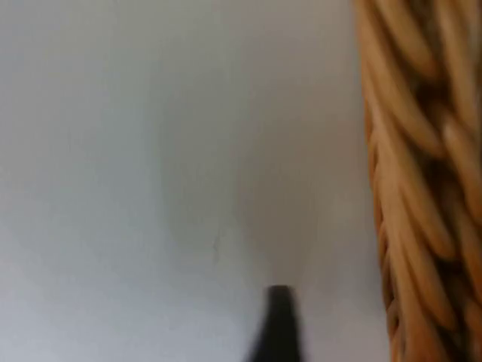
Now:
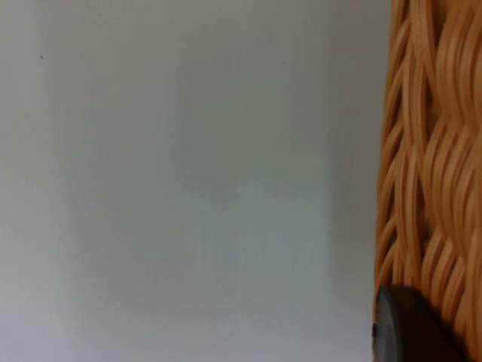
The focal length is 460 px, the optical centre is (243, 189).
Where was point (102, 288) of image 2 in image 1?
out of view
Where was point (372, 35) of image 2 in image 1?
out of view
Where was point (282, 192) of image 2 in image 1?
out of view
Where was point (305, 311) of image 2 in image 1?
out of view
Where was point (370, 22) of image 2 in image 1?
out of view
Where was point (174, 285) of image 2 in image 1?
out of view
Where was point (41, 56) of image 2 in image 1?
out of view
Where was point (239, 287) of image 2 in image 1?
out of view
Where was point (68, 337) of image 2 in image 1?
out of view
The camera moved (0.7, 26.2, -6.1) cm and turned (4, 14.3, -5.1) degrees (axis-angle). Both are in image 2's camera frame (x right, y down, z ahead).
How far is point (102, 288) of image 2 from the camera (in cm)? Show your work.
In image 1: out of view, so can't triangulate
Depth: about 23.2 cm
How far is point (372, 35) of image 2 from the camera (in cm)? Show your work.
In image 1: out of view, so can't triangulate
Depth: about 26.8 cm
